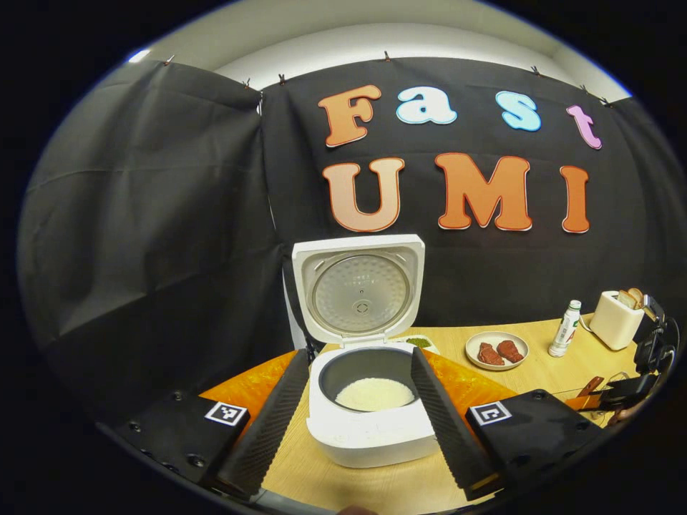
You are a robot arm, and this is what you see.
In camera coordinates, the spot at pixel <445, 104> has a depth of 62.9 centimeters.
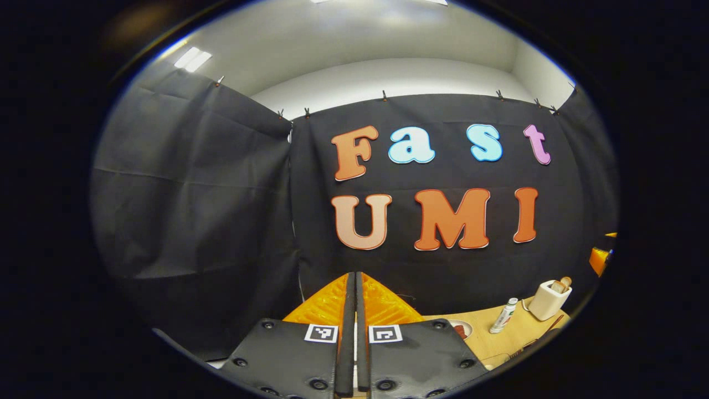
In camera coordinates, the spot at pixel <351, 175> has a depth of 94.9 centimeters.
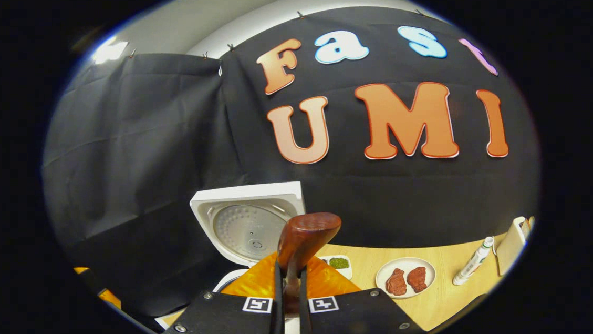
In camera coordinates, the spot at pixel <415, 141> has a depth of 46.6 centimeters.
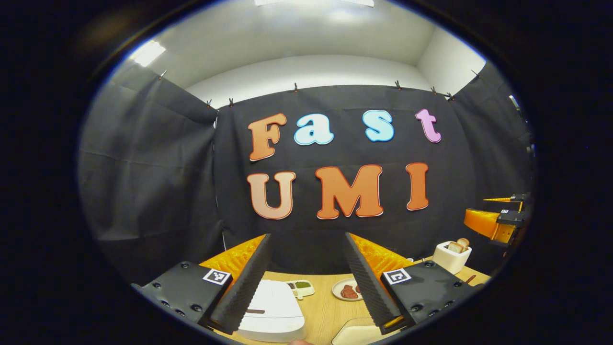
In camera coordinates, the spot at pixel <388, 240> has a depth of 67.3 centimeters.
